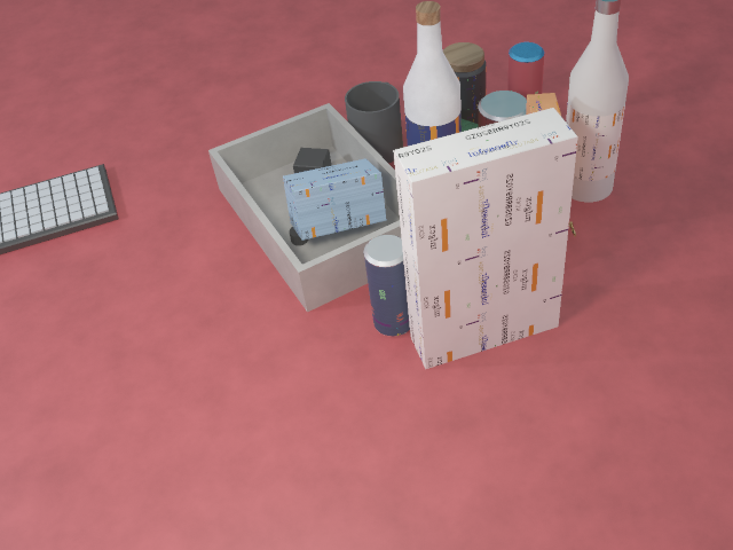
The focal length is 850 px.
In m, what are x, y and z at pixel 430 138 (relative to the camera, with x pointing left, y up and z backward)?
(-0.085, 0.183, -1.137)

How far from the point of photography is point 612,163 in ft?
3.85

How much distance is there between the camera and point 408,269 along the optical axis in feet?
3.15

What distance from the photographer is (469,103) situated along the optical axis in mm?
1311

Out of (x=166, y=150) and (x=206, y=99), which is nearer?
(x=166, y=150)

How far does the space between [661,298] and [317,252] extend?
465mm

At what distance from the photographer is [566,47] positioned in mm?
1496

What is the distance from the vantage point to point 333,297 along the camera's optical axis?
112.6 cm

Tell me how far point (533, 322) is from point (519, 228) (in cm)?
16.9

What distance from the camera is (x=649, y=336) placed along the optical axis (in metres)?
1.03

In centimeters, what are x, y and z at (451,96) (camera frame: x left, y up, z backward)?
(-11.1, 23.1, -110.0)

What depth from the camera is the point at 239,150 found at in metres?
1.27

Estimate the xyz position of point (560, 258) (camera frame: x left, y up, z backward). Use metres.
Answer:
(-0.223, 0.019, -0.968)

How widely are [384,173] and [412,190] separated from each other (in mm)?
376

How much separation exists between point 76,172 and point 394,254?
0.62 metres

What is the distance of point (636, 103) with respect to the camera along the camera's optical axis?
1.36 metres

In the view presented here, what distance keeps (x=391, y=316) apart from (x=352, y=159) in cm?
34.4

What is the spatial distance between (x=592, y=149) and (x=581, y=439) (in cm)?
41.3

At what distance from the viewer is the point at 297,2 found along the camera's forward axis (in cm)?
168.9
